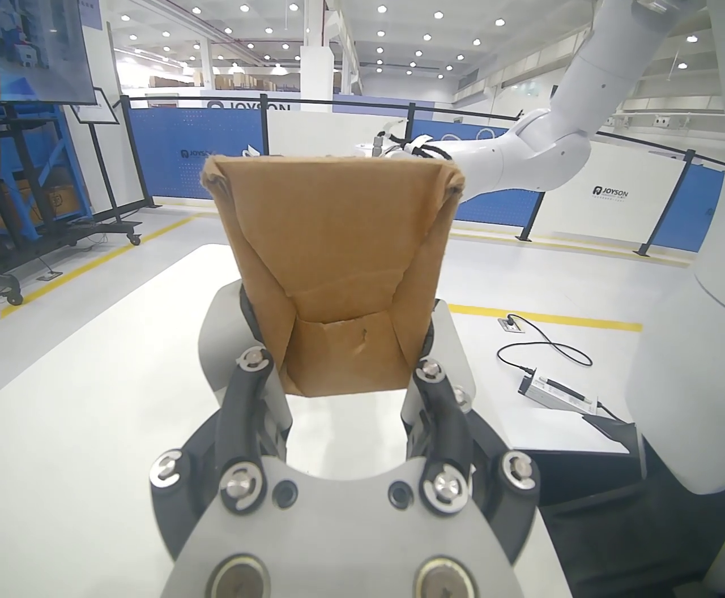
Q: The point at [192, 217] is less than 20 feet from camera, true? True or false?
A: True.
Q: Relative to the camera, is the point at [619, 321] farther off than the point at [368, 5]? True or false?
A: False.
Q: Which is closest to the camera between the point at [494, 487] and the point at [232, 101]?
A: The nearer one is the point at [494, 487].
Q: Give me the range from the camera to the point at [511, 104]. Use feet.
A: The depth is 16.0 feet.
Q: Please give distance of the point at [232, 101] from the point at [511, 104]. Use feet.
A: Close to 16.9 feet.
